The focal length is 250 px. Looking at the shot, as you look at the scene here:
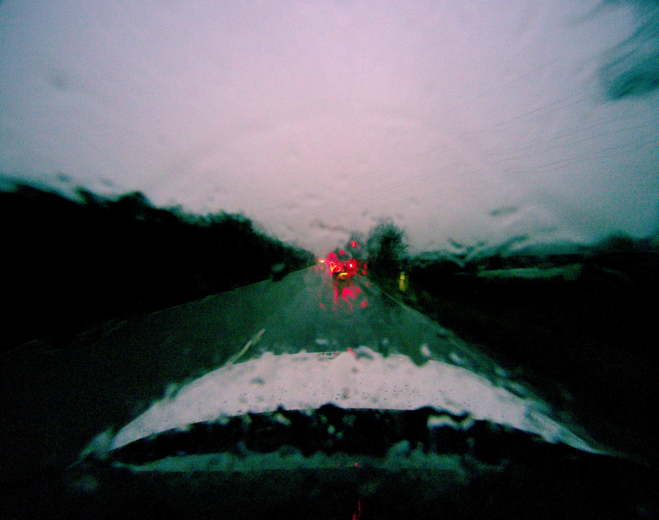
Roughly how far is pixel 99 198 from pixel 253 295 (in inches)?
344

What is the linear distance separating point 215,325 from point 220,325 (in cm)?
12

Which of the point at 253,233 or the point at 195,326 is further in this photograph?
the point at 253,233

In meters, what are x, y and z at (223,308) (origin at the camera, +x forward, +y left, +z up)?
(8.02, 3.59, -1.61)

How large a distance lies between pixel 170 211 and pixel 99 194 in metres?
3.76

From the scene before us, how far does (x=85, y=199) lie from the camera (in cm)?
1106

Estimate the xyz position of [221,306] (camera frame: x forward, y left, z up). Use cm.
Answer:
(838, 384, -162)

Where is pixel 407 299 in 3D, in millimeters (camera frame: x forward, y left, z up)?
(9051, -2687, -1483)

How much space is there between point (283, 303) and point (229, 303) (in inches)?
76.3

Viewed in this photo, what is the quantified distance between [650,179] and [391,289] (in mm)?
15048

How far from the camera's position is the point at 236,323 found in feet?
20.1

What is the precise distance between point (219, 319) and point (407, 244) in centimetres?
3023

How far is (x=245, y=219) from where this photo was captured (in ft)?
92.7

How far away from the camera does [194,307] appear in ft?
27.0

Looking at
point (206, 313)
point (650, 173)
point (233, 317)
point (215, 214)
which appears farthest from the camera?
point (215, 214)

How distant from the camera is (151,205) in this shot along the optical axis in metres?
14.7

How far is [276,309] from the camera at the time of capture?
7868 mm

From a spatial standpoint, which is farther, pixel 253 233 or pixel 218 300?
pixel 253 233

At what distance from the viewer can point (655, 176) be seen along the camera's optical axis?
42.4ft

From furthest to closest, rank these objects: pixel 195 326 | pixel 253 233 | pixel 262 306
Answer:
pixel 253 233 > pixel 262 306 > pixel 195 326

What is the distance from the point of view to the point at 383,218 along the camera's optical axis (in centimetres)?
3787

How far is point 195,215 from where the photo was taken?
19.9 m
